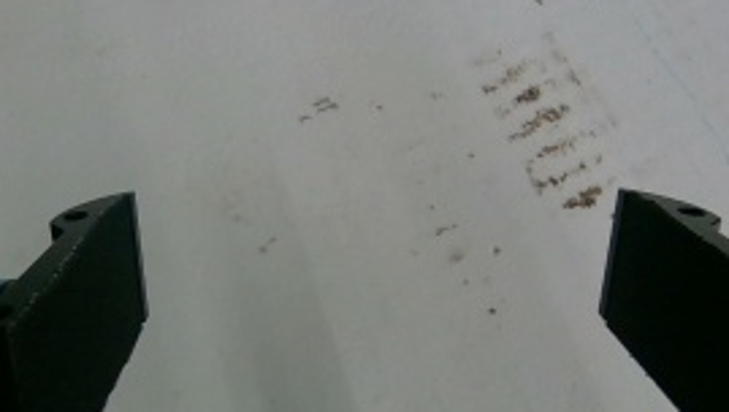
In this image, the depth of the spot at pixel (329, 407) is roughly 19.7 centimetres.
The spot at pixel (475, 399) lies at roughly 20.3 centimetres from the camera.
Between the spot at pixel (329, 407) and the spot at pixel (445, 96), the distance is 12.4 centimetres.
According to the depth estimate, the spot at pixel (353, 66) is 23.3 centimetres from the camera.
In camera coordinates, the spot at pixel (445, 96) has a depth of 23.4 centimetres.
